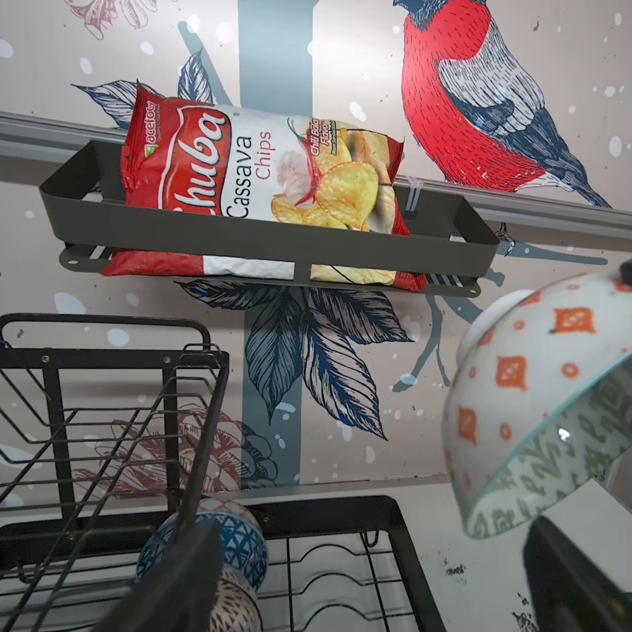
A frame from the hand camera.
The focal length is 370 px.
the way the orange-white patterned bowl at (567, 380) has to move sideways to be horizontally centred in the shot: left.
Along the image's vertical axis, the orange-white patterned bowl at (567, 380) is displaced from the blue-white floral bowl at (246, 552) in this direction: up.
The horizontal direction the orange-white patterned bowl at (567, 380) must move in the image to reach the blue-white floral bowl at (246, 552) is left.
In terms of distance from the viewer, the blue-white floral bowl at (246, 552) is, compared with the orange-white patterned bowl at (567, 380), farther.
